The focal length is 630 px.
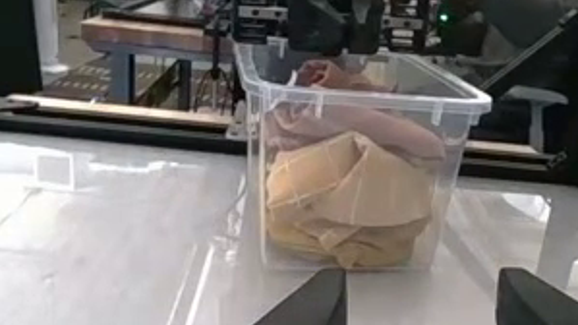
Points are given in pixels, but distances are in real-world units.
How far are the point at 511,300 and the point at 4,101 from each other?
2.813 feet

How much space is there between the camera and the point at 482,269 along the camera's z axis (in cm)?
52.5

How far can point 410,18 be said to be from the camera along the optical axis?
1.982ft

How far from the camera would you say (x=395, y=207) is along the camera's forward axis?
49.8 cm

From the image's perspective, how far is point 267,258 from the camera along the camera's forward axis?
511 mm

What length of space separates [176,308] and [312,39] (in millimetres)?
260

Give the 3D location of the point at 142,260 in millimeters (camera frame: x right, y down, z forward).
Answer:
(-112, 77, 505)

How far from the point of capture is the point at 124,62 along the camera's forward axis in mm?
1792

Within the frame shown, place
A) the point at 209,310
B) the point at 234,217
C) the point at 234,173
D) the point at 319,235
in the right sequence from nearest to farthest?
the point at 209,310, the point at 319,235, the point at 234,217, the point at 234,173

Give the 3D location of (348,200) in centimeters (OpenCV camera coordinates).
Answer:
(4.8, 2.9, 48.6)

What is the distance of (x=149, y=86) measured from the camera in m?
1.98

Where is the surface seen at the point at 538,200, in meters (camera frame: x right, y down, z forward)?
(0.291, 0.044, 0.699)

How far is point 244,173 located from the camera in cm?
70.9

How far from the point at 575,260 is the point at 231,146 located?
1.356 ft

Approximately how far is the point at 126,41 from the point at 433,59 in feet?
4.23

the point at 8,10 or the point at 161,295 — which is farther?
the point at 8,10

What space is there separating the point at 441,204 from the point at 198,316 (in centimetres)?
22.0

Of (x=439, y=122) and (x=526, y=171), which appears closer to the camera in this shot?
(x=439, y=122)

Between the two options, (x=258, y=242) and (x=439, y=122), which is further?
(x=258, y=242)

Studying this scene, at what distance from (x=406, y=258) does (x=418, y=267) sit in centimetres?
1.4

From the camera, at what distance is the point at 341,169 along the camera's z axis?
477 millimetres

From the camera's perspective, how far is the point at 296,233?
1.654ft

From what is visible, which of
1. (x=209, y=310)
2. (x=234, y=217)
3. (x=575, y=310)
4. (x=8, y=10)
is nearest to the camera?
(x=575, y=310)
